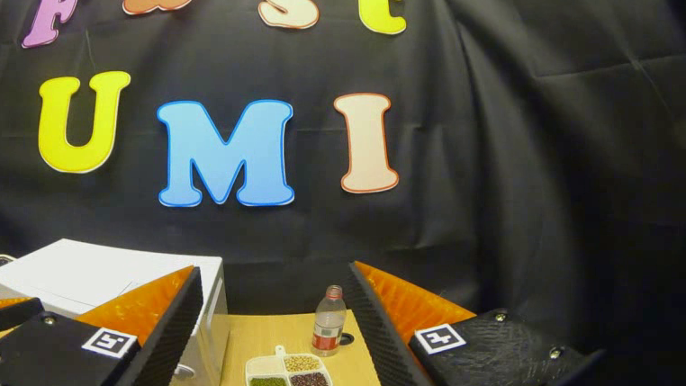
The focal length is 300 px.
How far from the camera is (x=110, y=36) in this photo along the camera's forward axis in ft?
1.528

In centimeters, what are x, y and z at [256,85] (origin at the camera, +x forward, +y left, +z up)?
(64.7, 21.0, 30.2)

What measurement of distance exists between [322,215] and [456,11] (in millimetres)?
880

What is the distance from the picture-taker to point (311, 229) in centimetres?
74.3

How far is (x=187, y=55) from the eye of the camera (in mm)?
567

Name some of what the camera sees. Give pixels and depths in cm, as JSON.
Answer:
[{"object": "microwave", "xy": [96, 273], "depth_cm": 35.3}, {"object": "bottle", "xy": [328, 323], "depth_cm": 51.0}]

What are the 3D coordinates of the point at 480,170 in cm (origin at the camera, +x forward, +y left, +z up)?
(81.0, -42.5, 5.8)

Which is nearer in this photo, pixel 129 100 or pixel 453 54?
pixel 129 100

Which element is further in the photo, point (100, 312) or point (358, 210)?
point (358, 210)

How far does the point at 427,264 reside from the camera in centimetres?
84.1

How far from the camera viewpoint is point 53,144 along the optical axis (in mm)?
449

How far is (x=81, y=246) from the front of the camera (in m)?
0.431

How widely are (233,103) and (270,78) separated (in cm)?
12.3

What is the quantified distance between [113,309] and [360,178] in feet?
2.311

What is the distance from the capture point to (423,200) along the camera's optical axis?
2.660 ft

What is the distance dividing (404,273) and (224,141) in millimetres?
666

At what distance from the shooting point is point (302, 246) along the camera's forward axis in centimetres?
74.2
